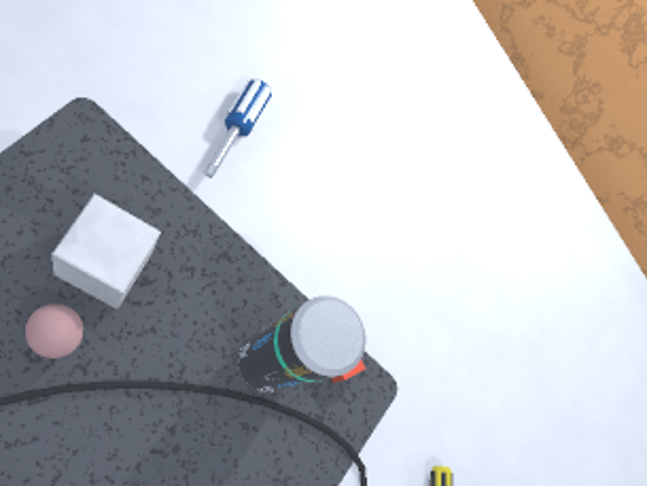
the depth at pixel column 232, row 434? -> Estimated at 43.9 centimetres.
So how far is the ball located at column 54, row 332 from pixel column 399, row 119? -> Roughly 41.7 centimetres.
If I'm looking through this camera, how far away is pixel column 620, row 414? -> It's roughly 61.6 centimetres from the lens.
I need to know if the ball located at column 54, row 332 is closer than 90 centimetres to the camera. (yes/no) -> yes
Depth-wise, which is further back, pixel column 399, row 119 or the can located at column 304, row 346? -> Farther: pixel column 399, row 119
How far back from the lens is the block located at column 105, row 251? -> It's about 39.1 centimetres away.
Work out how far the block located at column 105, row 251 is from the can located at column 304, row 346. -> ~16.4 centimetres
